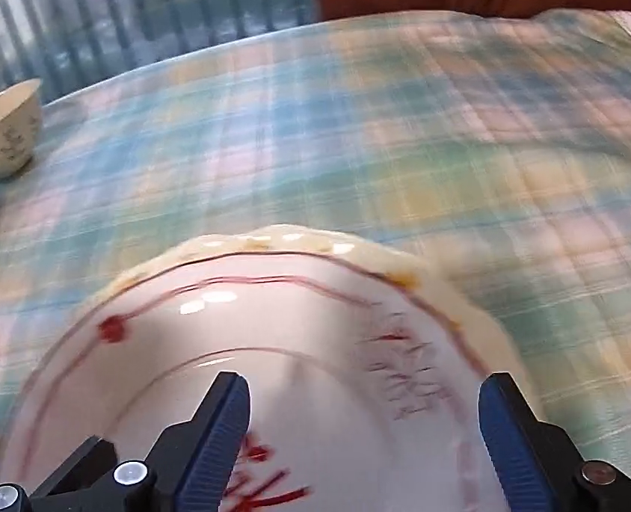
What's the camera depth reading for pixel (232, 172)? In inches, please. approx. 12.5 inches
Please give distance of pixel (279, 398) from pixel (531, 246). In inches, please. approx. 6.1 inches
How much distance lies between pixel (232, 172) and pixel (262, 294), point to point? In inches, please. approx. 6.4 inches
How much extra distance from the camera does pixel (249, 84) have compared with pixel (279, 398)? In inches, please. approx. 10.0 inches
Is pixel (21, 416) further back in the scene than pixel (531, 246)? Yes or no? no
